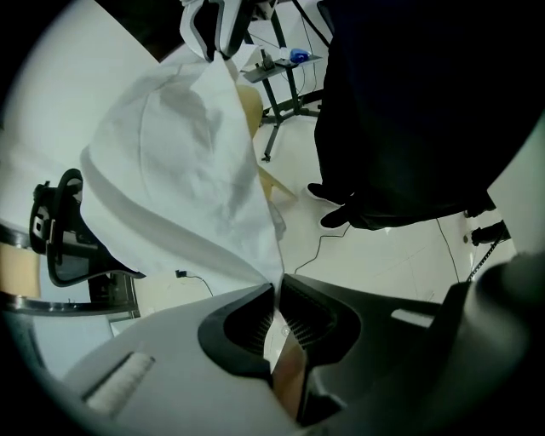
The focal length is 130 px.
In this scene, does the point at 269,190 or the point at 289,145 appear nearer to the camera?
the point at 269,190

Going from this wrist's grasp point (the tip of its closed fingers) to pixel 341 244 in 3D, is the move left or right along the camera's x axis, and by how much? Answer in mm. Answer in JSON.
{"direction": "right", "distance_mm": 414}

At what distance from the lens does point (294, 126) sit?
3.542ft

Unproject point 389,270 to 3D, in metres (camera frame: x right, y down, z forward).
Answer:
(0.735, 0.360, 0.617)

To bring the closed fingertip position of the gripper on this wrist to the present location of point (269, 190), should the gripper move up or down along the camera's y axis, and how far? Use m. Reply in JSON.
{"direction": "up", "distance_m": 0.182}

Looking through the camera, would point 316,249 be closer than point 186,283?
Yes

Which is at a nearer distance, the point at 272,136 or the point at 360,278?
the point at 360,278

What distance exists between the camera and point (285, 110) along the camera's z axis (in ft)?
3.700

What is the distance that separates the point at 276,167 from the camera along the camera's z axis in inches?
40.11

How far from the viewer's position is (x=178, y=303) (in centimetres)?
97.8

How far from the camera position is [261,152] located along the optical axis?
1.110 metres

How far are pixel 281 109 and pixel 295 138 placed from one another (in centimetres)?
44.9

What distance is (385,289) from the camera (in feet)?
1.941

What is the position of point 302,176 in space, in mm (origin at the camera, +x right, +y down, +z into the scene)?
(214, -283, 936)

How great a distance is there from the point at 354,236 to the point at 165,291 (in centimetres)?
192.2

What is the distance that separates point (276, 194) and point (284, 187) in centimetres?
21.4

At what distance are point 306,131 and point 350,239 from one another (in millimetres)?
975

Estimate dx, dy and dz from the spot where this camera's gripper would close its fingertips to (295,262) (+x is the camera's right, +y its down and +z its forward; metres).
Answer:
(0.127, 0.263, 0.690)

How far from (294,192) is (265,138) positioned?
658 mm

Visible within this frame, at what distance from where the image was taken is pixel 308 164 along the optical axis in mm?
946

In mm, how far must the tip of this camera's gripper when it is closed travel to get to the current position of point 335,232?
774

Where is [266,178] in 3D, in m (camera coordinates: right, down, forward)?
(-0.040, -0.176, 0.618)

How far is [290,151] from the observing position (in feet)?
3.346

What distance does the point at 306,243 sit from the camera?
812 mm

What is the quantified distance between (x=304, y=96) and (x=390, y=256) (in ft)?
5.276
